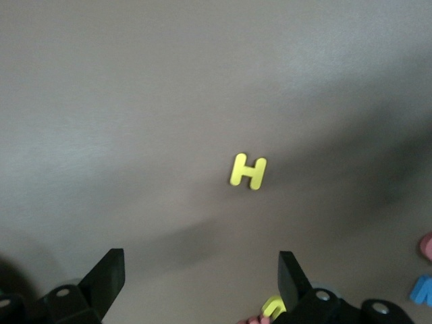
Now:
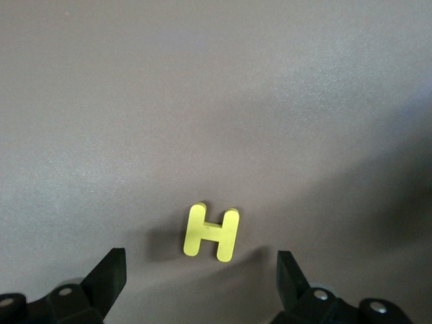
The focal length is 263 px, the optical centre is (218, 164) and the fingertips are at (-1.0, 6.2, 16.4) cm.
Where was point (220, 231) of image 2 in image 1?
[254, 171]
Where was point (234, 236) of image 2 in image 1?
[262, 174]
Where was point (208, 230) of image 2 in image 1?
[246, 170]
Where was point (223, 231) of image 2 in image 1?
[256, 171]
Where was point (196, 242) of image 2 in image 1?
[238, 177]
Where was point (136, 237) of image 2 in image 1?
[199, 175]
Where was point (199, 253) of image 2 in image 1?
[240, 183]
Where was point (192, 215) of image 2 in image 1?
[237, 161]
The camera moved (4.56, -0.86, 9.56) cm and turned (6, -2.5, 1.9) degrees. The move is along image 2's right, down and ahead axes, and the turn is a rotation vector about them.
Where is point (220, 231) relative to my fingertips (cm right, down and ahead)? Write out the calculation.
Match in image 1: (254, 171)
Lens distortion: small
With the camera's turn undone = (254, 171) rotated by (-6, 2.5, -1.9) degrees = (267, 197)
Shift in x = 267 - 220 = 47 px
Pixels from centre = 267 - 218 = 49 px
Depth = (focal length * move right - pixels from centre * move ahead) / shift = (263 * 4.56 - 49 * 9.56) / 47 = (1199.28 - 468.44) / 47 = 730.84 / 47 = 15.5 cm
Right of the camera = (x - centre x) * depth / focal length = (220 - 218) * 15.5 / 263 = 0.1 cm
Down from the camera = (y - centre y) * depth / focal length = (231 - 164) * 15.5 / 263 = 3.9 cm
Offset = (right, down, depth) - fingertips = (0.1, 3.9, 15.5) - (-1.0, 6.2, 16.4) = (1.1, -2.3, -0.9) cm
Between the fingers? no
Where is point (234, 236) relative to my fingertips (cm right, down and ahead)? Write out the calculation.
Match in image 1: (262, 174)
Lens distortion: small
With the camera's turn undone = (262, 174) rotated by (-6, 2.5, -1.9) degrees = (275, 200)
Shift in x = 275 - 234 = 41 px
Pixels from centre = 275 - 218 = 57 px
Depth = (focal length * move right - pixels from centre * move ahead) / shift = (263 * 4.56 - 57 * 9.56) / 41 = (1199.28 - 544.92) / 41 = 654.36 / 41 = 16.0 cm
Right of the camera = (x - centre x) * depth / focal length = (234 - 218) * 16.0 / 263 = 1.0 cm
Down from the camera = (y - centre y) * depth / focal length = (236 - 164) * 16.0 / 263 = 4.4 cm
Offset = (right, down, depth) - fingertips = (1.0, 4.4, 16.0) - (-1.0, 6.2, 16.4) = (2.0, -1.8, -0.4) cm
Between the fingers? no
